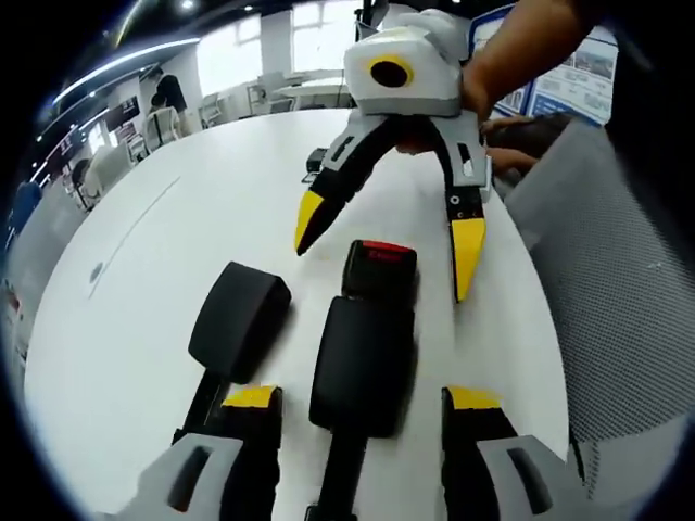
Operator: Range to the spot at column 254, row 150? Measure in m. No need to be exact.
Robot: Approx. 0.35 m
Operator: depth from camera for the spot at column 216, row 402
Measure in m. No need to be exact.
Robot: Approx. 0.11 m
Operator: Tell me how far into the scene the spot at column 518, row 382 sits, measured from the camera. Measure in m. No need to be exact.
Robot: Approx. 0.12 m
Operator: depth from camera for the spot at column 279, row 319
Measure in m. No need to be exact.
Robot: Approx. 0.15 m
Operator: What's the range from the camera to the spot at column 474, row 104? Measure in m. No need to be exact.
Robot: Approx. 0.13 m
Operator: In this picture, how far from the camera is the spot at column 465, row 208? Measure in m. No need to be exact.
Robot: Approx. 0.13 m
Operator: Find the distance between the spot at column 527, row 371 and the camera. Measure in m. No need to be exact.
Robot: Approx. 0.13 m
